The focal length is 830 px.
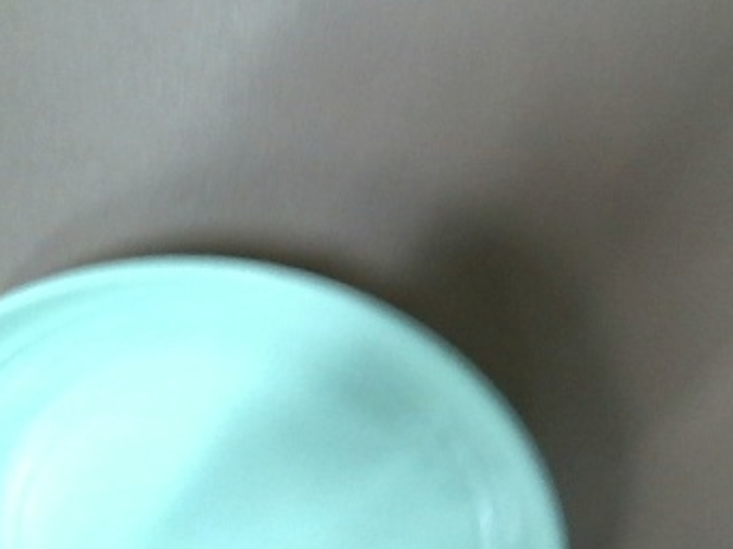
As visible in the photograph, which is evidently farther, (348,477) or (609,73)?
(348,477)

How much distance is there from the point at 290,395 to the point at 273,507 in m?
0.036

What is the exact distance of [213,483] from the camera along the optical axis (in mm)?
246

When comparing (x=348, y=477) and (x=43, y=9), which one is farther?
(x=348, y=477)

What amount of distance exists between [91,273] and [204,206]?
0.114ft

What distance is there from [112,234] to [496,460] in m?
0.120

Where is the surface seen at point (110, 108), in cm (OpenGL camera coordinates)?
(-6.4, 4.2, -22.3)

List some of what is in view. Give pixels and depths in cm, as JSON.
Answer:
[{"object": "pale mint-green plate", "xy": [114, 505], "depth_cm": 24.9}]

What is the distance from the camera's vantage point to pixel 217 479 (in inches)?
9.65

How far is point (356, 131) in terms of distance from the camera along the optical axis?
22.1 cm

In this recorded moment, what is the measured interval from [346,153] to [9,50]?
8.5 cm

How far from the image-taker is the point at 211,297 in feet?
0.728

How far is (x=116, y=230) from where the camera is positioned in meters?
0.231

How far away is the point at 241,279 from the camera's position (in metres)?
0.210

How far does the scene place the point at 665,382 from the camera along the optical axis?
0.777ft

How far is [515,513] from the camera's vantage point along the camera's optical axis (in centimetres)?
23.1

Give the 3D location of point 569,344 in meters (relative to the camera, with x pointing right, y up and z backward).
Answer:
(0.059, -0.020, -0.234)
